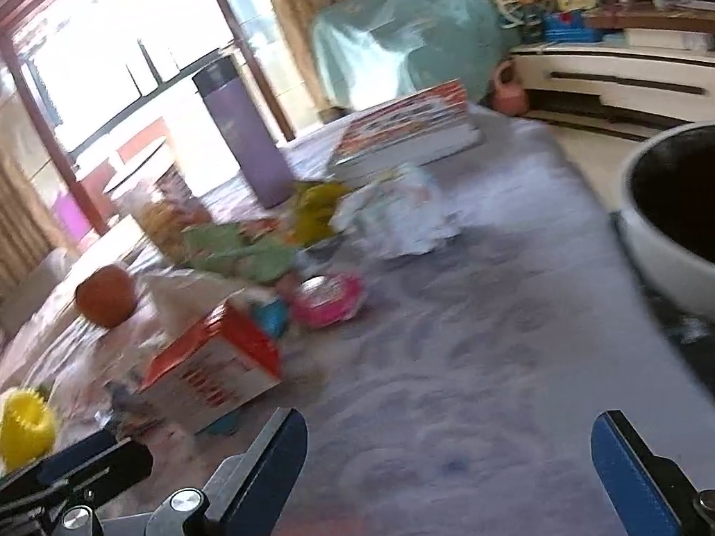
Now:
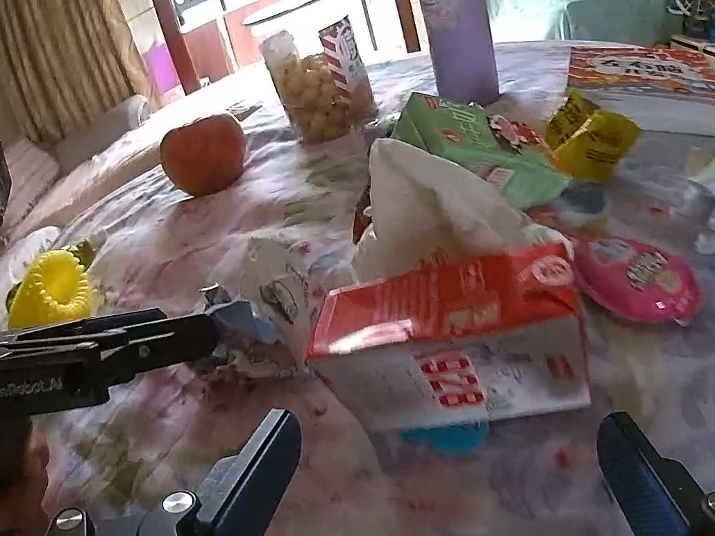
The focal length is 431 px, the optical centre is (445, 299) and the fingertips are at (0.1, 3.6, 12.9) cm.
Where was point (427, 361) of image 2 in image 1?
[192, 385]
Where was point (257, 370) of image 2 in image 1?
[142, 421]
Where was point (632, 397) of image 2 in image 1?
[318, 375]
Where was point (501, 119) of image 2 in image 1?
[249, 222]
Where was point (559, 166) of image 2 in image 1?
[291, 240]
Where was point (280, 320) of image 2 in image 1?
[145, 389]
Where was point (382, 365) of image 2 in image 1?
[168, 390]
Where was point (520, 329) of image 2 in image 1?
[195, 357]
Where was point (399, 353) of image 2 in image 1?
[172, 384]
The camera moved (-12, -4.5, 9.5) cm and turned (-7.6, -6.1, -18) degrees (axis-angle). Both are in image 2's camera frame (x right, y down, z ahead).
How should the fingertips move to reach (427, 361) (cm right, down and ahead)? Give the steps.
Same point in image 1: (192, 385)
Lens distortion: too large to triangulate
Estimated depth ≈ 12.4 cm
Right of the camera = (x - centre x) * depth / focal length = (427 - 445) * 12.4 / 431 = -0.5 cm
Down from the camera = (y - centre y) * depth / focal length = (361 - 299) * 12.4 / 431 = 1.8 cm
Offset = (right, down, depth) - fingertips = (-0.5, 1.8, 12.4) - (0.1, 3.6, 12.9) = (-0.6, -1.8, -0.5) cm
Between the fingers? no
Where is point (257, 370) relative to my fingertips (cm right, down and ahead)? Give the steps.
Same point in image 1: (142, 421)
Lens distortion: noticeable, but triangulation still works here
Without the rotation = (142, 421) rotated by (7.6, 6.1, 18) degrees = (197, 272)
Parallax in y = 272 - 370 = -98 px
Pixels from centre = 272 - 299 = -27 px
Depth = (focal length * move down - pixels from centre * move ahead) / parallax = (431 * (-4.5) - (-27) * 9.5) / (-98) = (-1939.5 - (-256.5)) / (-98) = -1683 / (-98) = 17.2 cm
Right of the camera ≈ -8.1 cm
Down from the camera ≈ 3.1 cm
Offset = (right, down, depth) - fingertips = (-8.1, 3.1, 17.2) - (0.1, 3.6, 12.9) = (-8.2, -0.5, 4.3) cm
Between the fingers? no
